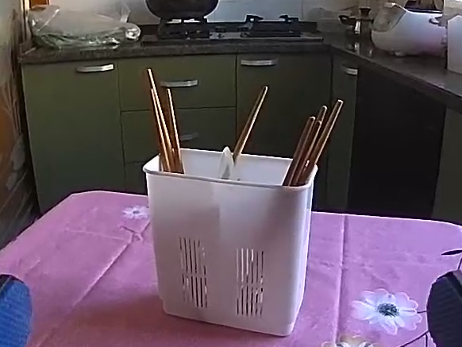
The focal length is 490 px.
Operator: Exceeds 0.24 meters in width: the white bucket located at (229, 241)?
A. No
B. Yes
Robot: A. No
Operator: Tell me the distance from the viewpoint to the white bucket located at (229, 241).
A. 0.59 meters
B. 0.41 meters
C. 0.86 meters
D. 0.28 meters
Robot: B. 0.41 meters
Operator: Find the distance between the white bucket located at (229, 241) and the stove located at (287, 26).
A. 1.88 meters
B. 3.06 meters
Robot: A. 1.88 meters
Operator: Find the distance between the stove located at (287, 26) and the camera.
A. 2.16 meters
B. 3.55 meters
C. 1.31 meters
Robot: A. 2.16 meters
